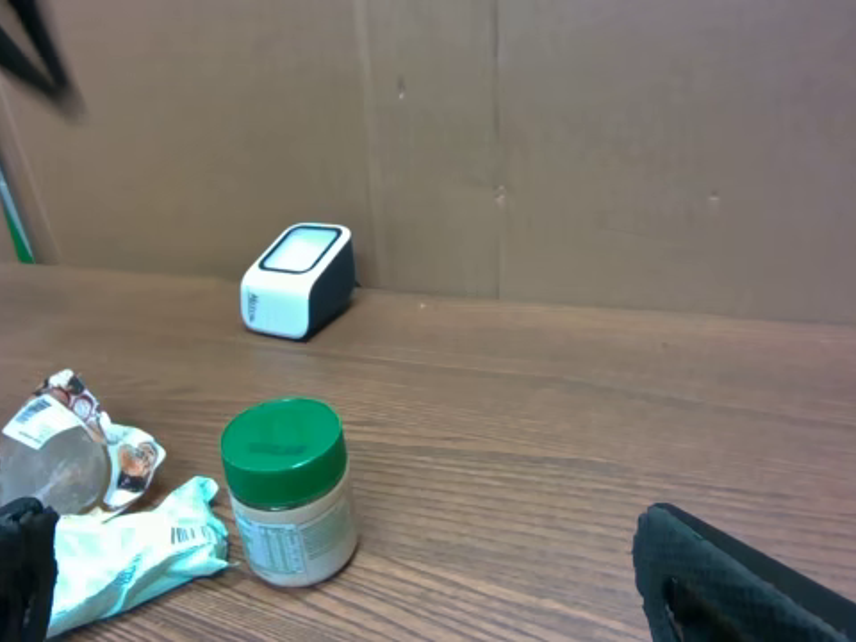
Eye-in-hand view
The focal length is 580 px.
Input: which way should the gripper go, right or left, to line up with the white label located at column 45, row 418?
Output: left
Input: is the green-lidded jar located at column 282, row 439 too far away for the fingertips if they can only reach 30 cm? (yes/no)
Output: No
